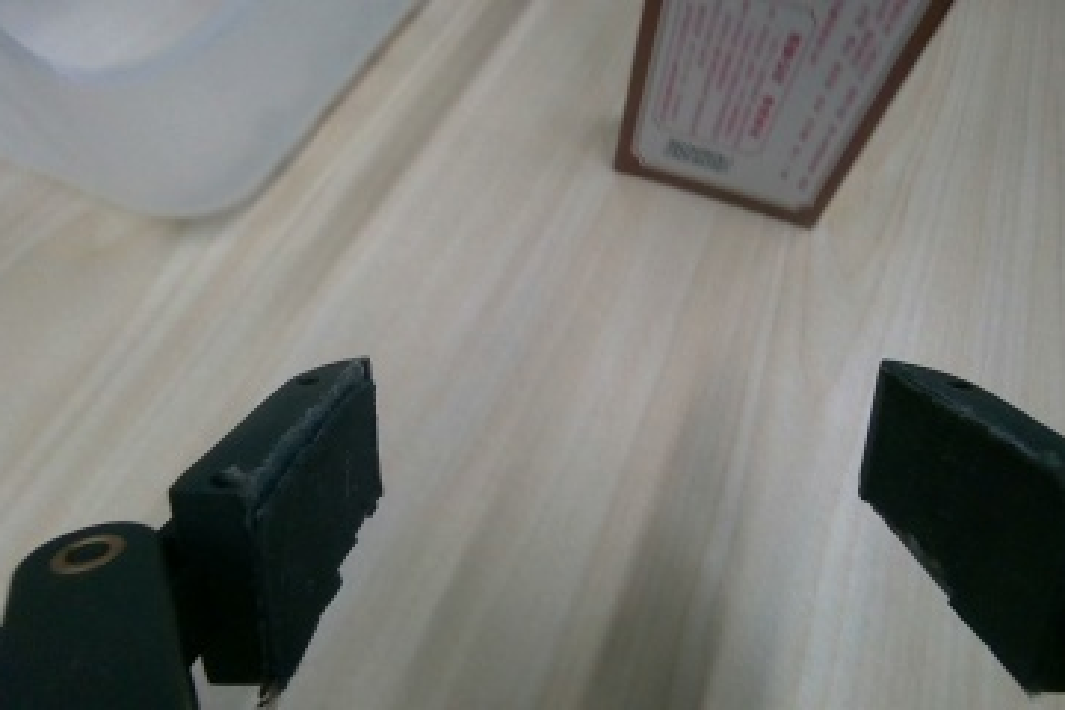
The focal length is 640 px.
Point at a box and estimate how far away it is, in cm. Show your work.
Position in the image: (767, 78)
Endpoints: (633, 68), (880, 113)
Size in pixels = sqrt((880 - 633)^2 + (113 - 68)^2) = 251 px
Physical size: about 5.8 cm
Distance = focal length * physical size / size in pixels = 640 * 5.8 / 251 = 14.8 cm
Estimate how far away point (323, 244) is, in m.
0.166
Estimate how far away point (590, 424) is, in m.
0.149
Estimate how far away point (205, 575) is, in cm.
6.4
